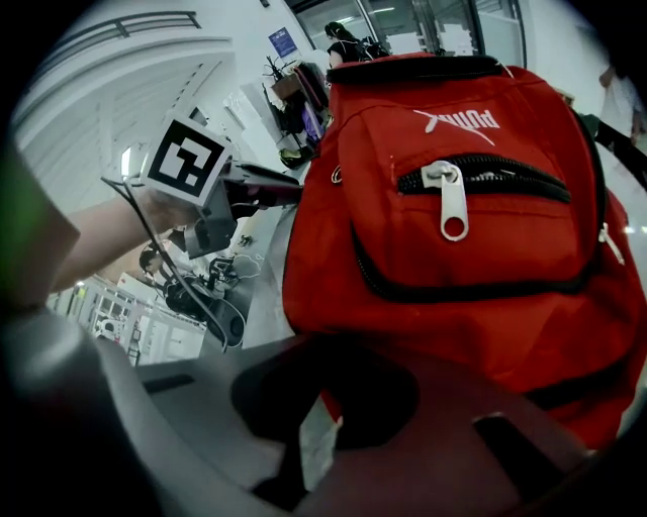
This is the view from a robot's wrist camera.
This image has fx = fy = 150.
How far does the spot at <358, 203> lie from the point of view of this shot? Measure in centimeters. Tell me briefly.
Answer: The range from the camera to the spot at <358, 203> is 9.8 cm.
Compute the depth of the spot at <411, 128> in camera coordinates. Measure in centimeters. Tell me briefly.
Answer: The z-distance from the camera to the spot at <411, 128> is 7.5 cm.
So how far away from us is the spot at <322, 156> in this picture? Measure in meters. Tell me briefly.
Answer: Relative to the camera, the spot at <322, 156> sits at a depth of 0.186 m.
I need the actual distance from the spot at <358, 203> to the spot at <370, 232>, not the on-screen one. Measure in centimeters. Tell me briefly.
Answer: The estimated distance from the spot at <370, 232> to the spot at <358, 203> is 2.3 cm.
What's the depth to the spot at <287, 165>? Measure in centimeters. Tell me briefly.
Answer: The spot at <287, 165> sits 231.0 cm from the camera.
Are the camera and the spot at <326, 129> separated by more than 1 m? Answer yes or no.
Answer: yes
